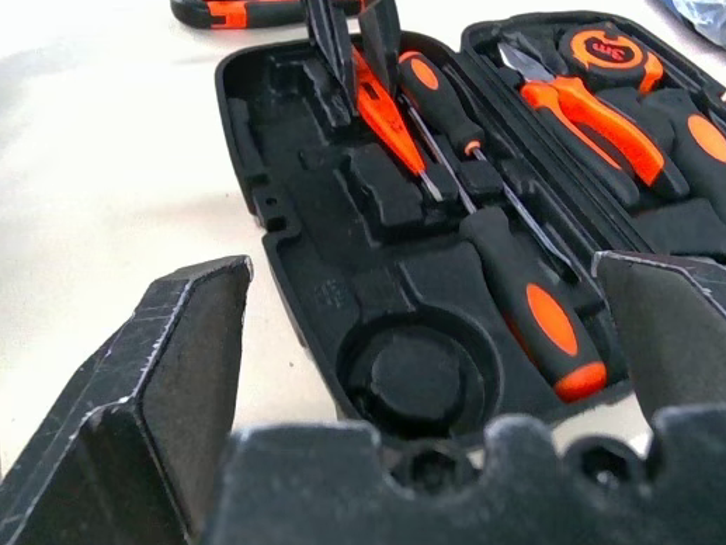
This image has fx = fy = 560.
| the surface at (37, 240) depth from viewpoint (cm) | 24.2 |
| camera-to-surface at (348, 361) distance (cm) | 20.0 |
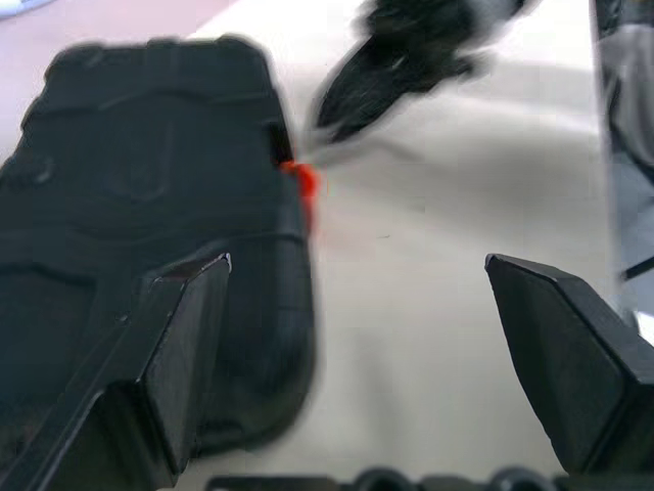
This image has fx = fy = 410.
| the surface at (93, 241) depth from viewpoint (cm) | 16.3 |
| camera-to-surface at (340, 397) distance (cm) | 17.7 |
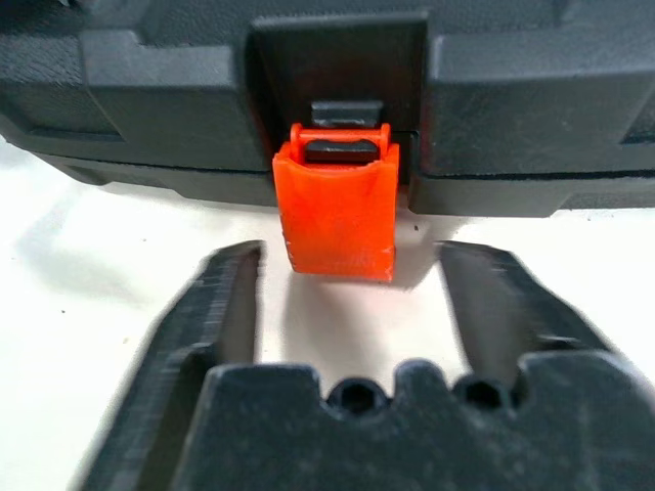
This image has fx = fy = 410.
| the surface at (481, 45) depth from viewpoint (cm) | 6.4 |
| camera-to-surface at (75, 399) distance (cm) | 11.3 |
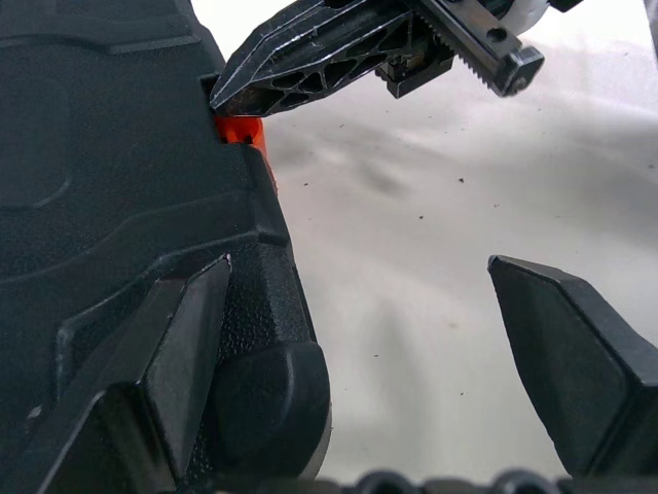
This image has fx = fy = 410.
| the surface at (250, 436) depth from viewpoint (cm) | 9.0 |
| camera-to-surface at (31, 33) distance (cm) | 14.7 |
